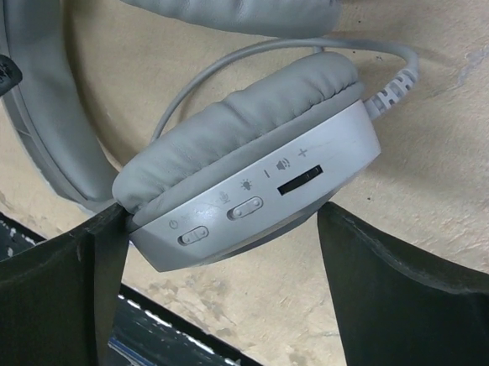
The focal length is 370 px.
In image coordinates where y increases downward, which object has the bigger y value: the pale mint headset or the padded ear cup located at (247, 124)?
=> the padded ear cup
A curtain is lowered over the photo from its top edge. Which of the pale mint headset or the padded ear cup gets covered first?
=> the pale mint headset
